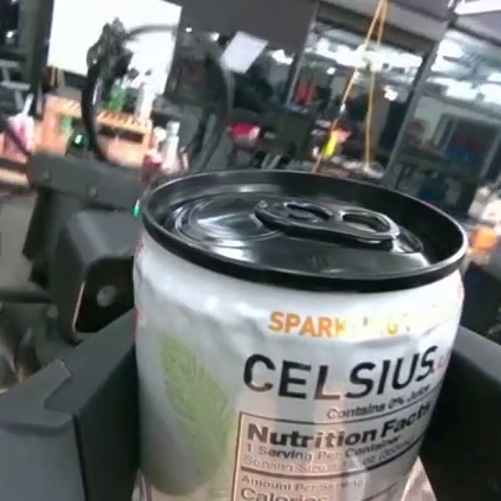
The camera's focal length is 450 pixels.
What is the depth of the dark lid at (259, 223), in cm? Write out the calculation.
Physical size ≈ 4.9 cm
Opposite edges: (142, 204), (463, 257)
Size in the image = √((463 - 142)² + (257 - 204)²) = 325 px
Distance = focal length · physical size / size in the image = 450 · 4.9 / 325 = 6.8 cm
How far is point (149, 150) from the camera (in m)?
1.77
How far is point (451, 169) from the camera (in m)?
4.68
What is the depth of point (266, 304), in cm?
5.7
